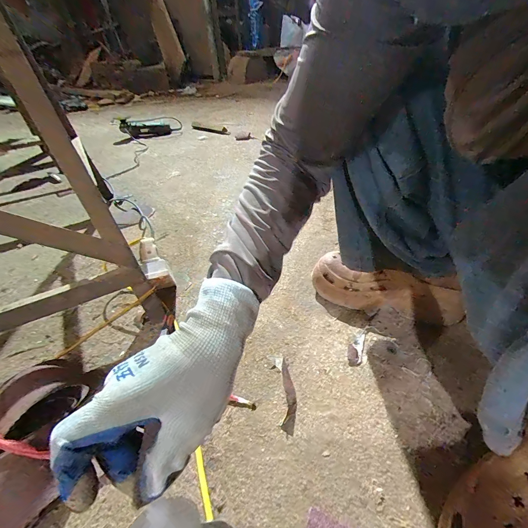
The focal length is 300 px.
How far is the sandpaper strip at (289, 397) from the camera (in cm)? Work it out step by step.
Opposite edges: (288, 364), (287, 434)
True size ≈ 9.8 cm
Size in the image = √((288 − 287)² + (434 − 364)²) = 70 px
Distance = focal length × true size / size in the image = 300 × 9.8 / 70 = 42.0 cm
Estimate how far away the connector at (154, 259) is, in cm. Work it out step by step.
Opposite edges: (140, 239), (158, 275)
True size ≈ 7.1 cm
Size in the image = √((158 − 140)² + (275 − 239)²) = 40 px
Distance = focal length × true size / size in the image = 300 × 7.1 / 40 = 53.2 cm
